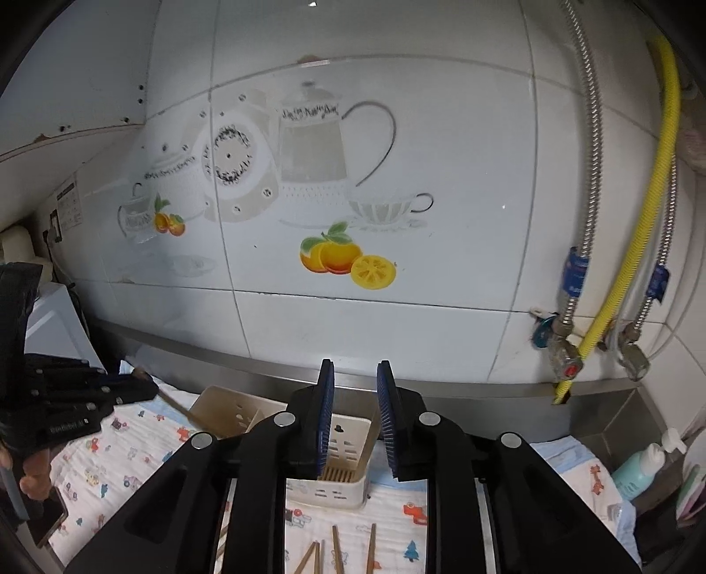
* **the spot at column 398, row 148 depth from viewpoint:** 21.1 cm
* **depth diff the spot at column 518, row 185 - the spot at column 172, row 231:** -9.6 cm
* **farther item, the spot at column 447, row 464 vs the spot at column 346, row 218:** The spot at column 346, row 218
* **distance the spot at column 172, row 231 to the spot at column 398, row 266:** 29.2 cm
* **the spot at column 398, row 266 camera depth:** 26.6 cm
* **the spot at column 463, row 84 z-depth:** 16.7 cm
